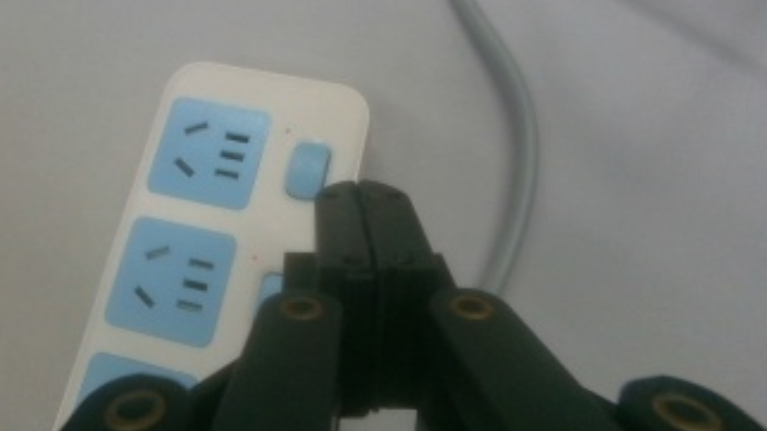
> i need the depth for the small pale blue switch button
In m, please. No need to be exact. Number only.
0.16
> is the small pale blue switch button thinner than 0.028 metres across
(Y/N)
Y
